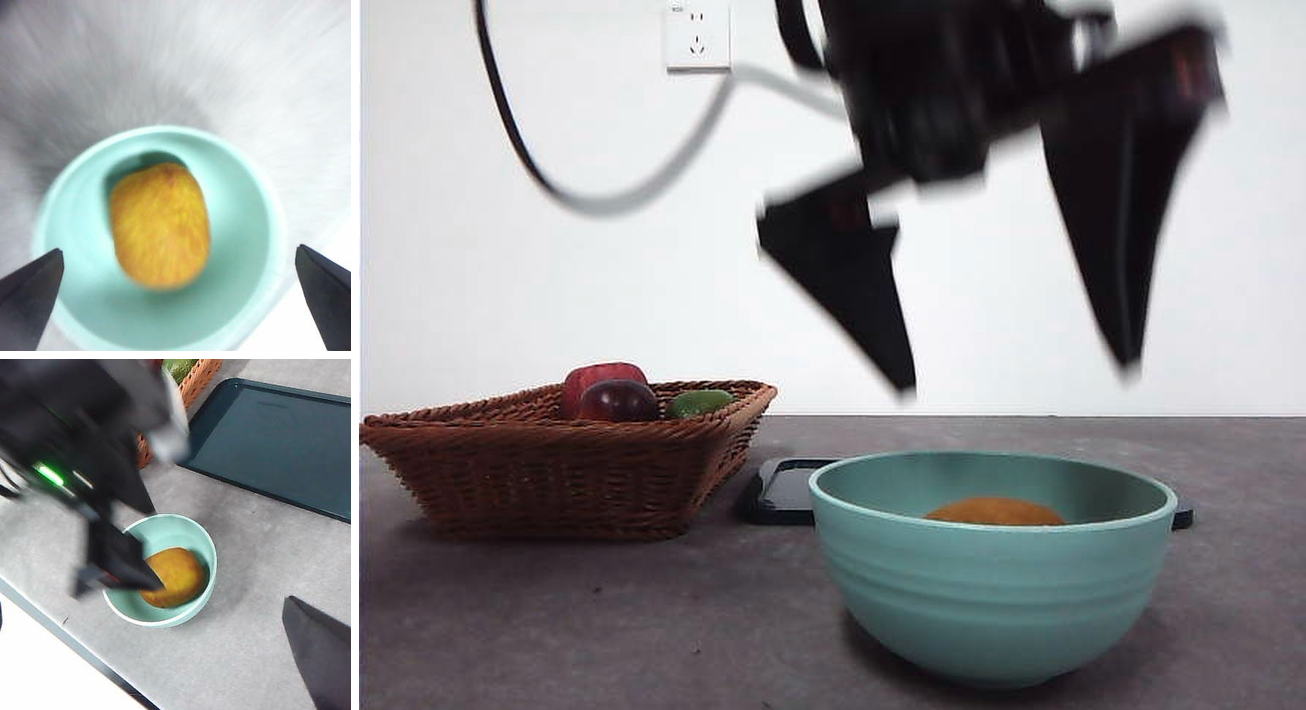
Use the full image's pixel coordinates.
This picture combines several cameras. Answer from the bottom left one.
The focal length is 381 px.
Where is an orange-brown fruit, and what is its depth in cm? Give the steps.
Pixel: (177, 573)
Edges: (172, 547), (172, 606)
Size in the image = 606 - 547 = 59 px
Physical size: about 6.0 cm
Depth = focal length * physical size / size in the image = 381 * 6.0 / 59 = 38.7 cm
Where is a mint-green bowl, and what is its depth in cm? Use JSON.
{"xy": [200, 544], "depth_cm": 40.0}
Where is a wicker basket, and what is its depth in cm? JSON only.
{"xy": [203, 366], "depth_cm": 50.7}
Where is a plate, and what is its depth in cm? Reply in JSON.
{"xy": [298, 446], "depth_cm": 45.6}
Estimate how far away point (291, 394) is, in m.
0.502
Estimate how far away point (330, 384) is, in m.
0.493
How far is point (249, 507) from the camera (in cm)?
43.8
